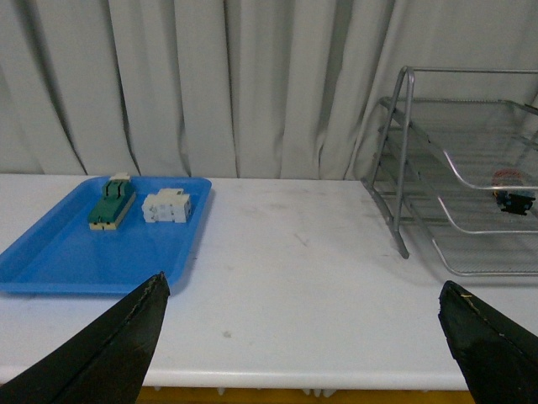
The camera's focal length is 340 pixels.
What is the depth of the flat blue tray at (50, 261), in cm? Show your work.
Actual size ≈ 26.6 cm
Opposite edges: (22, 236), (196, 236)
Size in the image = 196 − 22 = 174 px
Depth = focal length × actual size / size in the image = 340 × 26.6 / 174 = 52.0 cm
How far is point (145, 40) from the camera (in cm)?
58.5
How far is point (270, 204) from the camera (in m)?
0.667
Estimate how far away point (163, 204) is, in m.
0.583
